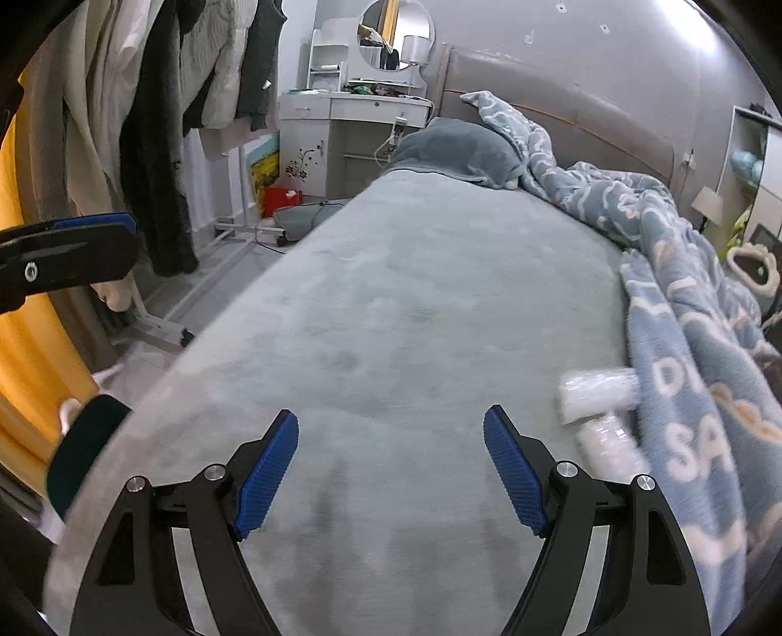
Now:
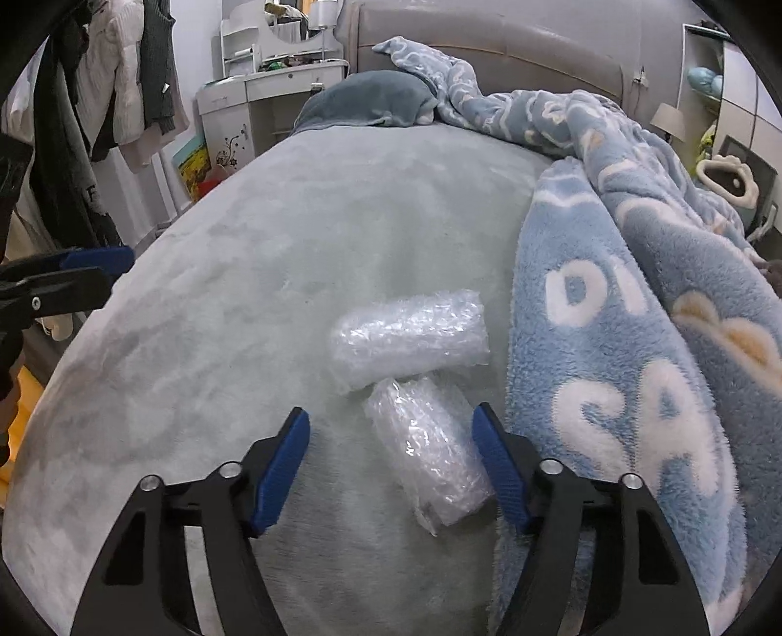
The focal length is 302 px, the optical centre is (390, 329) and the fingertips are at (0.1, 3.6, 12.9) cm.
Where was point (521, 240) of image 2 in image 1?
[632, 337]
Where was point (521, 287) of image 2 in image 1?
[640, 370]
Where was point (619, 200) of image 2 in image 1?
[683, 311]
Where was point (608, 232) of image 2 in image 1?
[680, 339]
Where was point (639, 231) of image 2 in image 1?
[694, 338]
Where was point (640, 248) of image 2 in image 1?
[694, 350]
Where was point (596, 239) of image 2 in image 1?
[675, 344]
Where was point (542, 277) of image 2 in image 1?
[651, 365]
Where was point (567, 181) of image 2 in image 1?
[650, 290]
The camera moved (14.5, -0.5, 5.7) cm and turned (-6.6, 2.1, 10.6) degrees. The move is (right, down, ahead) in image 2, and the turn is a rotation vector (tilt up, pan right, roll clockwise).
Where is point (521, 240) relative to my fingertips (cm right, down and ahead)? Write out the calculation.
Match in image 1: (632, 337)
Lens distortion: too large to triangulate
Depth by eye: about 18.3 cm
Right of the camera: about 8.8 cm
Down from the camera: about -6.0 cm
Offset = (right, down, depth) - fingertips = (8.8, -6.0, 18.3) - (0.1, 3.6, 12.9) = (8.7, -9.6, 5.4) cm
Between the fingers? no
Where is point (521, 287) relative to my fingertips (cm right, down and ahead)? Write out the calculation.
Match in image 1: (640, 370)
Lens distortion: too large to triangulate
Depth by eye: about 14.7 cm
Right of the camera: about 6.9 cm
Down from the camera: about -2.2 cm
Offset = (right, down, depth) - fingertips = (6.9, -2.2, 14.7) - (0.1, 3.6, 12.9) = (6.8, -5.8, 1.8) cm
Between the fingers? no
